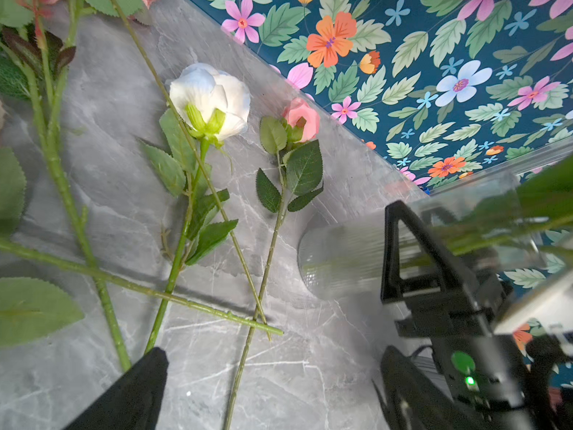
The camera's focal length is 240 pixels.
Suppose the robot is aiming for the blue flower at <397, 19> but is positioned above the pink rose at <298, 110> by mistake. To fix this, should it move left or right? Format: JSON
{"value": "right"}
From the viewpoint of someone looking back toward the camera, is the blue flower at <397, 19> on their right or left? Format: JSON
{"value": "left"}
